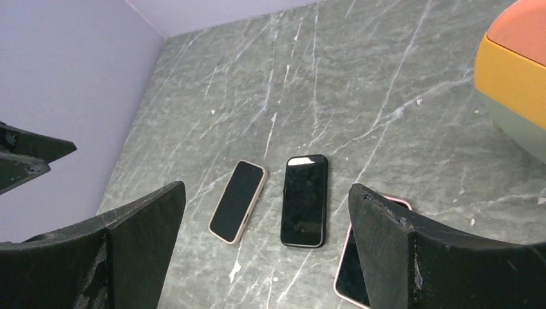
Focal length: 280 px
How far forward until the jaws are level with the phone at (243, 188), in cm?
Along where the gripper points, the separation between its tips and the phone at (243, 188) is 20.7 cm.
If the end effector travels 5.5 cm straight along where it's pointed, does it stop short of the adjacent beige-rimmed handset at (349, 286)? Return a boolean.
False
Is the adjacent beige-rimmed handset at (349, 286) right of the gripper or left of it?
The adjacent beige-rimmed handset at (349, 286) lies to the gripper's right.
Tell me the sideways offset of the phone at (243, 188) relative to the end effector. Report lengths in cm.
The lateral shift required before the jaws line up with the phone at (243, 188) is 6.0 cm left.
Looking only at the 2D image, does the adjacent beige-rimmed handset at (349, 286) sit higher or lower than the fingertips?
In the 2D image, the adjacent beige-rimmed handset at (349, 286) appears lower than the fingertips.
